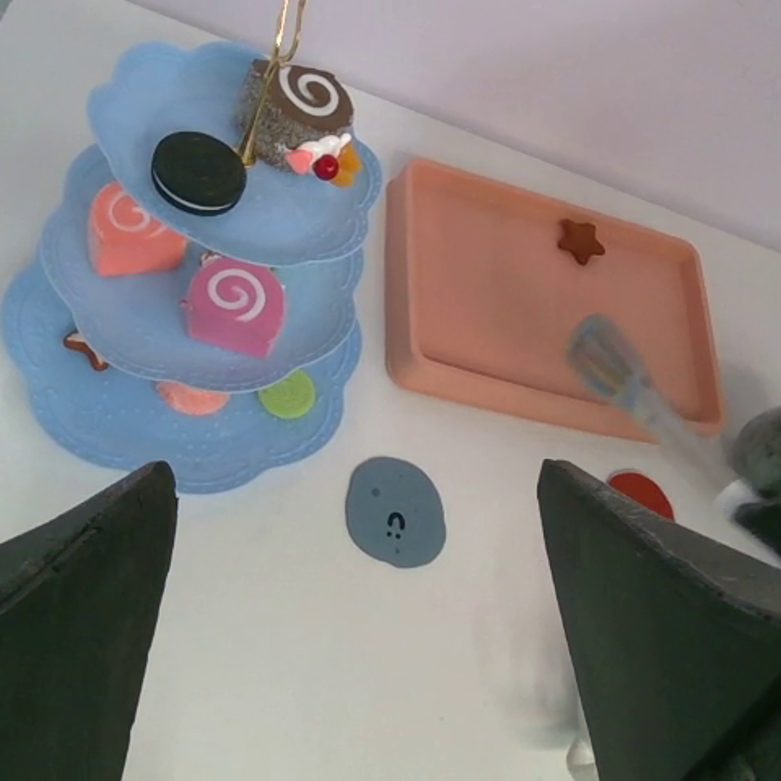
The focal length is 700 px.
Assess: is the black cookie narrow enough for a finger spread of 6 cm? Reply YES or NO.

YES

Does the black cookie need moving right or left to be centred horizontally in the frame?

Right

